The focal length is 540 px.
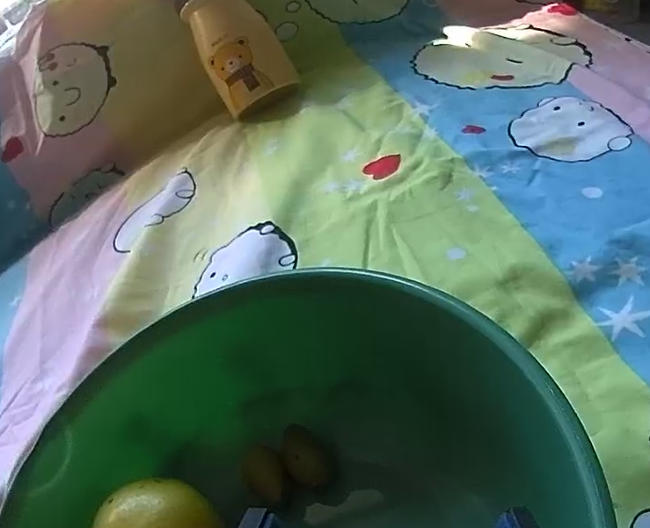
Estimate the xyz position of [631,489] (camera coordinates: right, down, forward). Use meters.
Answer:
(0.110, 0.077, 0.159)

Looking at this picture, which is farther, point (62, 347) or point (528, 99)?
point (528, 99)

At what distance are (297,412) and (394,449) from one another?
0.149ft

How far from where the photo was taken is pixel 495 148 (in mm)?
333

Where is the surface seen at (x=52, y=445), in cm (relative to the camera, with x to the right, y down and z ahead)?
(-11.0, 6.5, 18.7)

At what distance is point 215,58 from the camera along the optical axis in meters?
0.447

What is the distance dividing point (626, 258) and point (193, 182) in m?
0.309

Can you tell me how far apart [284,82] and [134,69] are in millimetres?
163

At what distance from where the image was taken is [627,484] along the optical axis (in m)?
0.161

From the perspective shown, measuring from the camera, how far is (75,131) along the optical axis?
0.496 meters

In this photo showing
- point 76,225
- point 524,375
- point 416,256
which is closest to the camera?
point 524,375

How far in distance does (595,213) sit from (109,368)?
248 millimetres

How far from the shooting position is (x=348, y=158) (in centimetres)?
36.9

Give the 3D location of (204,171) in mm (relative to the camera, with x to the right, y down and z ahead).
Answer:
(-96, -75, 422)

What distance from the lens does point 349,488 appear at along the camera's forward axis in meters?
0.198

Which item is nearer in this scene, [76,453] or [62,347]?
[76,453]

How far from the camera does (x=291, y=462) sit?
20.7 centimetres

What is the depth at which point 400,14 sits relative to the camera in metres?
0.524

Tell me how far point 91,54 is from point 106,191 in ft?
0.472

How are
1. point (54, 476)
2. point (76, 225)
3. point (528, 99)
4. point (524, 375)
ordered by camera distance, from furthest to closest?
1. point (76, 225)
2. point (528, 99)
3. point (54, 476)
4. point (524, 375)

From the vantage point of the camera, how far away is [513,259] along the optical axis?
0.258 metres

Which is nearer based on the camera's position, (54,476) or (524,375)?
(524,375)

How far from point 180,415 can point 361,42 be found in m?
0.432
